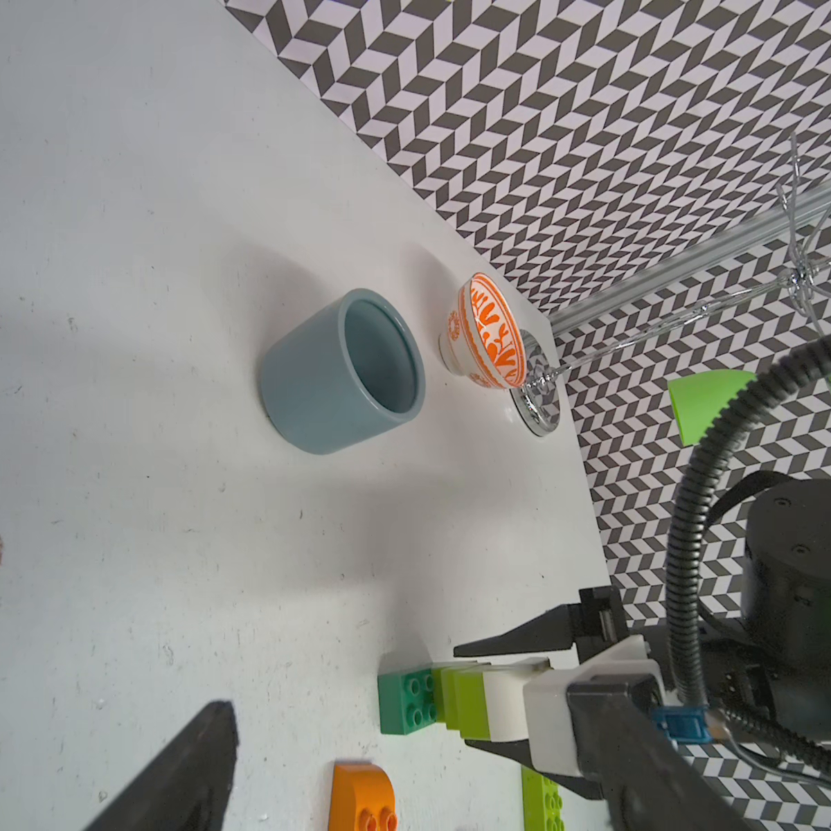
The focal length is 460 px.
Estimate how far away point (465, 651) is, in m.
0.30
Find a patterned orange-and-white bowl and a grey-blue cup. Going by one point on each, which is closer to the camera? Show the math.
Patterned orange-and-white bowl: at (480, 347), depth ≈ 43.8 cm
Grey-blue cup: at (342, 370), depth ≈ 24.5 cm
Depths: 24.5 < 43.8
Closer: grey-blue cup
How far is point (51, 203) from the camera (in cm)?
21.9
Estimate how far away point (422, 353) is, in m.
0.47
